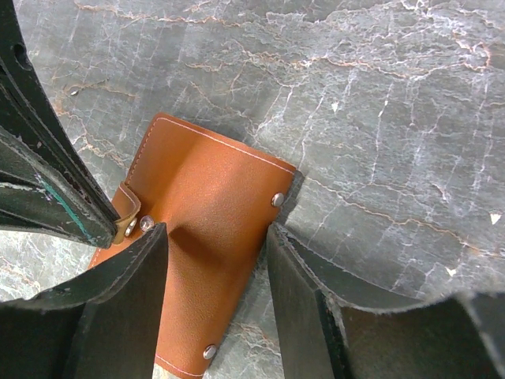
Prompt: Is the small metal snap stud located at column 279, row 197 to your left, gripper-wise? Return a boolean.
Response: false

